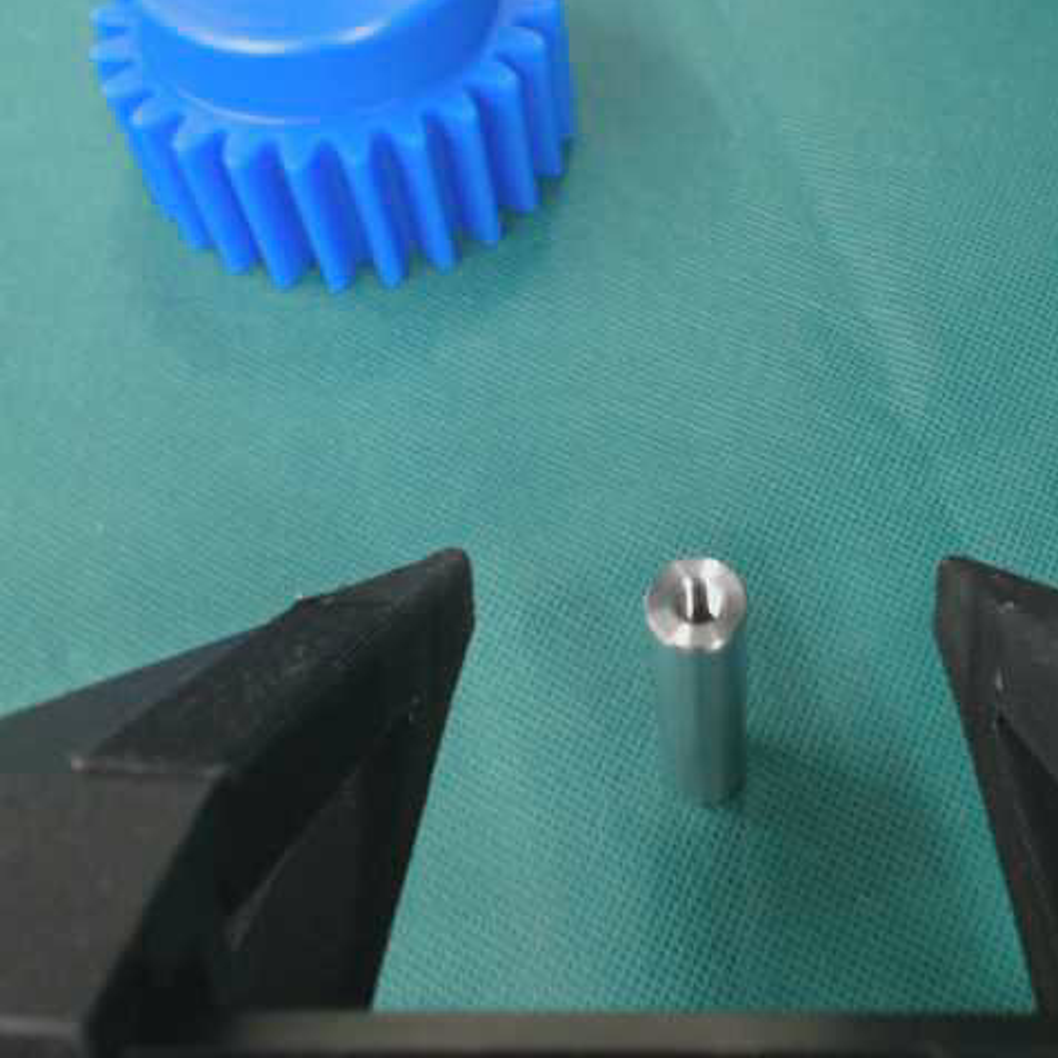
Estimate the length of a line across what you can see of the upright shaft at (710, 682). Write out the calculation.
Real span: about 1.0 cm
Edge pixels: (659, 682), (745, 682)
Span in pixels = 745 - 659 = 86 px
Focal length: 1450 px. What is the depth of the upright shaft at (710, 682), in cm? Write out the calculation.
Distance = focal length * real span / span in pixels = 1450 * 1.0 / 86 = 16.9 cm
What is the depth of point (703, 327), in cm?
24.3
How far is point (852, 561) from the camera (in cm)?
21.9
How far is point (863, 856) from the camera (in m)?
0.195
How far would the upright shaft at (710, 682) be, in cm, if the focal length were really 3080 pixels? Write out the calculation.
Distance = focal length * real span / span in pixels = 3080 * 1.0 / 86 = 35.8 cm
